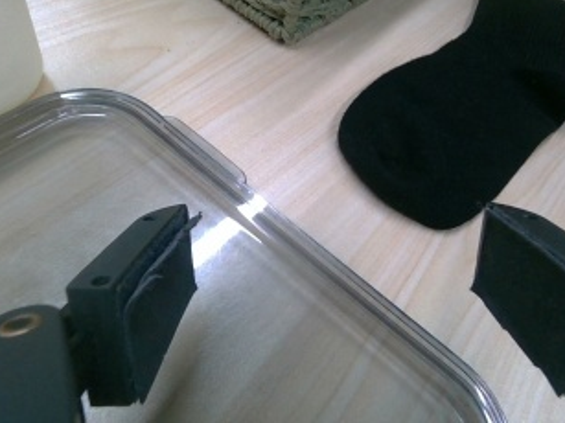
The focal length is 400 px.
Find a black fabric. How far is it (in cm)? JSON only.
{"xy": [446, 124], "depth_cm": 19.9}
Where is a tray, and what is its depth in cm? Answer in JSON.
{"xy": [297, 350], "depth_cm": 12.8}
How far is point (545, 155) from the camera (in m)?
0.21
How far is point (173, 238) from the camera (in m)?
0.09
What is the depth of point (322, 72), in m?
0.20
